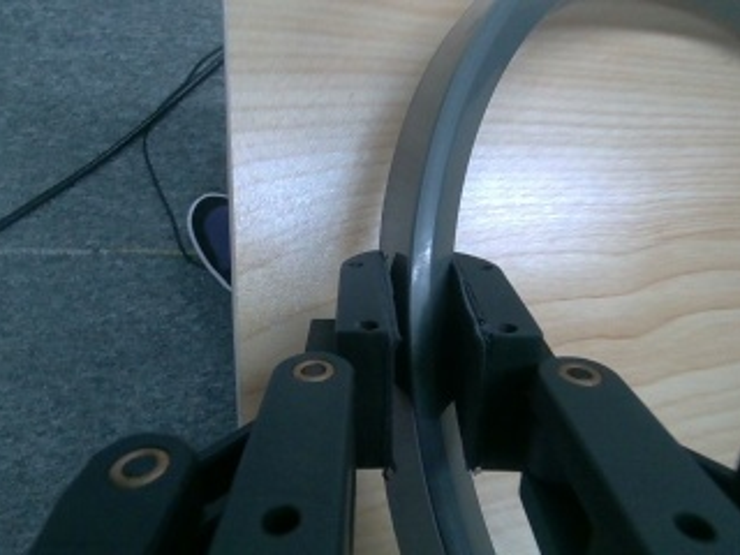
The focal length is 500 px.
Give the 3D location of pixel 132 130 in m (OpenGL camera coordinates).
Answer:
(-0.342, 0.212, -0.723)

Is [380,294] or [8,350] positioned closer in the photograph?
[380,294]

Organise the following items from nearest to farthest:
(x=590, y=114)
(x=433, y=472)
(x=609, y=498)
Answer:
(x=609, y=498) → (x=433, y=472) → (x=590, y=114)

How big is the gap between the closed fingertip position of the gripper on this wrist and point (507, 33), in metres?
0.06

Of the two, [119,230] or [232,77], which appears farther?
[119,230]

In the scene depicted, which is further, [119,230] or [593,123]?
[119,230]

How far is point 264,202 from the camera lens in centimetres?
13.7

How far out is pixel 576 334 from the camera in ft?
0.53

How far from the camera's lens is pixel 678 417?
0.17m

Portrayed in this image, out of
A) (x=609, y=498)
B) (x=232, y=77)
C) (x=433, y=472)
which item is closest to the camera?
(x=609, y=498)

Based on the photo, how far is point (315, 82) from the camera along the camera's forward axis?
14.4 cm

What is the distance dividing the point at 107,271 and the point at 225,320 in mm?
173

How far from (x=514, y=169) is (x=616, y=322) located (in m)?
0.06

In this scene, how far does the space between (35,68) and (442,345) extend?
824 millimetres

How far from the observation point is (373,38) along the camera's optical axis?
15.0 cm

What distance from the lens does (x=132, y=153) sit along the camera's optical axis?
0.72m

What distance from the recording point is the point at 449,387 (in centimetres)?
9.3

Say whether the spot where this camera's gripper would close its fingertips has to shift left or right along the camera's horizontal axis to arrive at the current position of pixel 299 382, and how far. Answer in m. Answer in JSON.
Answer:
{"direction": "left", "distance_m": 0.020}

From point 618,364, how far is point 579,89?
0.09m

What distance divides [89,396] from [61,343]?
8.0 centimetres

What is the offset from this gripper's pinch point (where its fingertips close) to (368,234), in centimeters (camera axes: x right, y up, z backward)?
(-1.1, 1.4, -3.3)

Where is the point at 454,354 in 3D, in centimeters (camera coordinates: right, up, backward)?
(1.6, -1.4, -9.3)

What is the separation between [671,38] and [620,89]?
0.109ft

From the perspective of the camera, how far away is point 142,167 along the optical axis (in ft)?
2.37

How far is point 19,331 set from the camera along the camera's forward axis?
0.66 metres

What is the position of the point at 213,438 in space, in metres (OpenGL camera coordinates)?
(-0.222, -0.229, -0.713)

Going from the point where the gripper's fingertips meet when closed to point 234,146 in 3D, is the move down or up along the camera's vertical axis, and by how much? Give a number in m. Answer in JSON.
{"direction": "up", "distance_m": 0.037}
